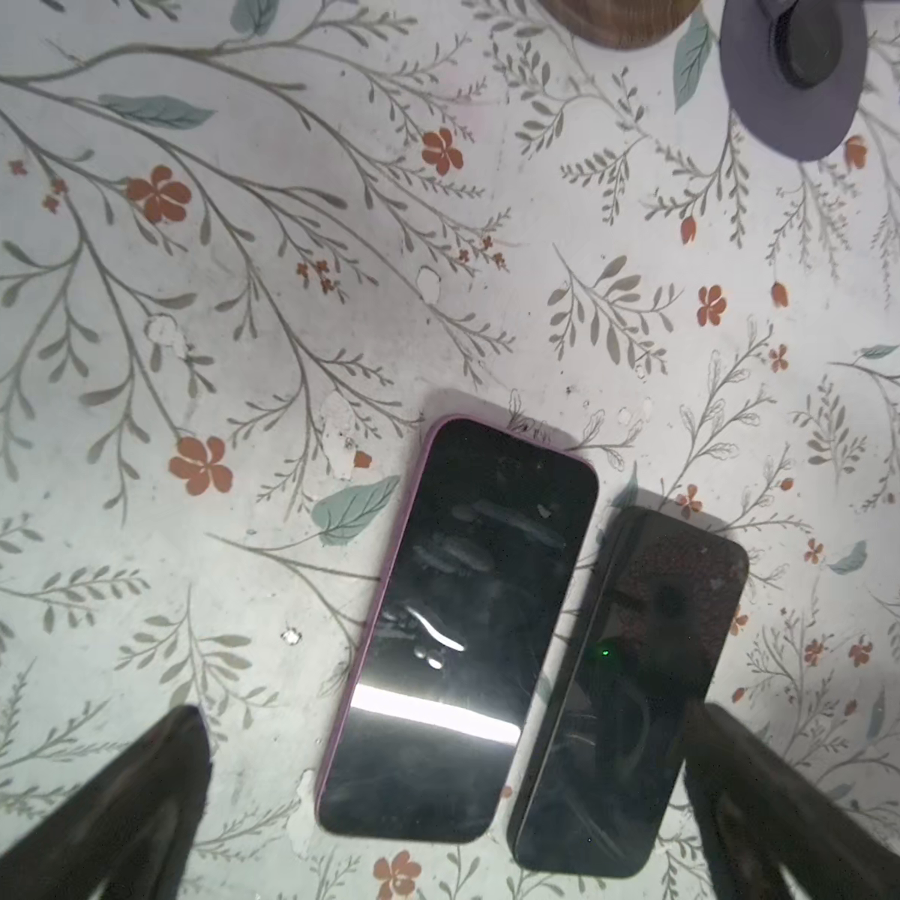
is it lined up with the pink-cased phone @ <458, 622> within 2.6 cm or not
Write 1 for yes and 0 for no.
0
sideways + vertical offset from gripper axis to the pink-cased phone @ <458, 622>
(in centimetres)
0.4 cm right; 4.7 cm down.
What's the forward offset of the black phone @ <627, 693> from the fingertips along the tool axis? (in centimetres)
8.2 cm.
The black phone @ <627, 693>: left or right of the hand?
Right.
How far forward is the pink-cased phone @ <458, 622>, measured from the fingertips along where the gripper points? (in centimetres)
7.4 cm.
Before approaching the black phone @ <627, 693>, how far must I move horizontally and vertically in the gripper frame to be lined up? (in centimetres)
7.5 cm right; 9.3 cm down.
